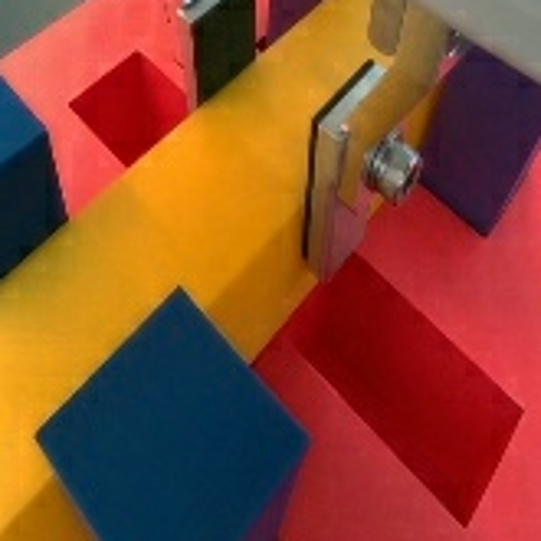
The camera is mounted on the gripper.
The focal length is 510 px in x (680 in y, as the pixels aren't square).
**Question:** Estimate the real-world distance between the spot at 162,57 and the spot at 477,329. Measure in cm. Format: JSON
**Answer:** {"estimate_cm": 13.4}

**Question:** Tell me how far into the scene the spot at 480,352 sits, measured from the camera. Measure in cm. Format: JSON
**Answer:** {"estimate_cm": 15.2}

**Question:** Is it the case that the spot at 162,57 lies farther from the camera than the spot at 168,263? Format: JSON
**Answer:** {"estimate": true}

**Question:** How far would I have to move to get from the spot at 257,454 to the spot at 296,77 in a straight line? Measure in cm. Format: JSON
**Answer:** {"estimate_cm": 9.4}

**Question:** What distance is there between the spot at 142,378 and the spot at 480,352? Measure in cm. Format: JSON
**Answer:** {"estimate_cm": 11.1}

